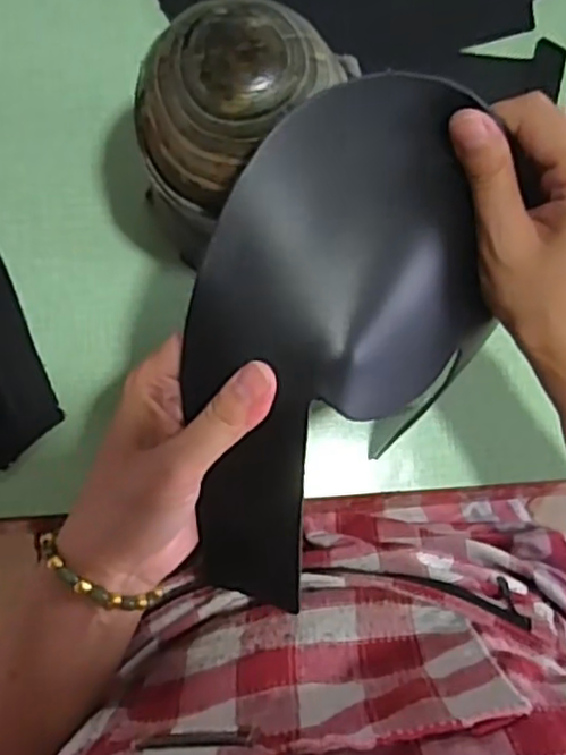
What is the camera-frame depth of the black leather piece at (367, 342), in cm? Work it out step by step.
Edge pixels: (483, 107), (198, 535)
Real size parallel to the image plane ≈ 22.2 cm
Size in the image = √((483 − 198)² + (535 − 107)²) = 514 px
Focal length ≈ 750 px
Depth = focal length × real size ÷ size in the image = 750 × 22.2 ÷ 514 = 32.4 cm
